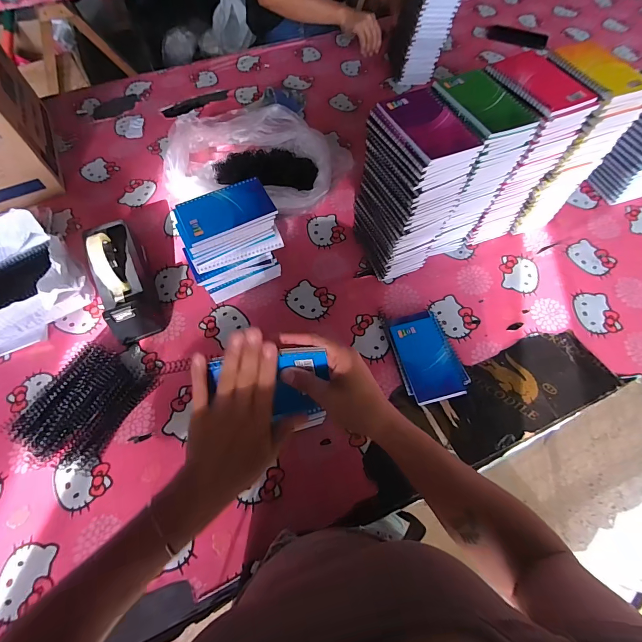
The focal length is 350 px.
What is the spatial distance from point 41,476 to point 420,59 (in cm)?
120.3

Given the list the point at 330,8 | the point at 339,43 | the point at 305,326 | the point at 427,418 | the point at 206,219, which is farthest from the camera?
the point at 339,43

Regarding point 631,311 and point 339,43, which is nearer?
point 631,311

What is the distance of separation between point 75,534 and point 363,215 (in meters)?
0.645

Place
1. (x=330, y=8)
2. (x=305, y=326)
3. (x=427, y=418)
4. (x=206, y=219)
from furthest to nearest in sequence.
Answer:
(x=330, y=8), (x=305, y=326), (x=427, y=418), (x=206, y=219)

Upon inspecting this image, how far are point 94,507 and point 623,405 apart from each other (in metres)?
1.893

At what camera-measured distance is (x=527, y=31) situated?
3.623ft

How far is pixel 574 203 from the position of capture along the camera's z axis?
77.1cm

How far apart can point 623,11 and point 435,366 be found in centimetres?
149.7

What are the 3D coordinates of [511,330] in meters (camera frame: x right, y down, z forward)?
(0.335, 0.013, 0.634)

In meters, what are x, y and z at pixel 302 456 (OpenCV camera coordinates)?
(-0.029, 0.199, 0.545)

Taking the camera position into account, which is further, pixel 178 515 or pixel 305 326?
pixel 305 326

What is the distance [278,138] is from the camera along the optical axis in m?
0.798

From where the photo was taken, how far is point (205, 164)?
0.767 meters

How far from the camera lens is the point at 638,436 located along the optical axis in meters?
1.500

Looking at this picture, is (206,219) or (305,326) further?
(305,326)

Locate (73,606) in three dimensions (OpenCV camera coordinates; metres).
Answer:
(-0.186, 0.212, 0.278)

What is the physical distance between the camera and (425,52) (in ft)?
2.895

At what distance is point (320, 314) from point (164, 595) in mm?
445

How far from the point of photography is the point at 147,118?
88.6 centimetres

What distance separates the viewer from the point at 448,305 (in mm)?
652

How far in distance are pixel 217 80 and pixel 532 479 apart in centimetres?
174.8

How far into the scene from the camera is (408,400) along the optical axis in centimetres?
57.4
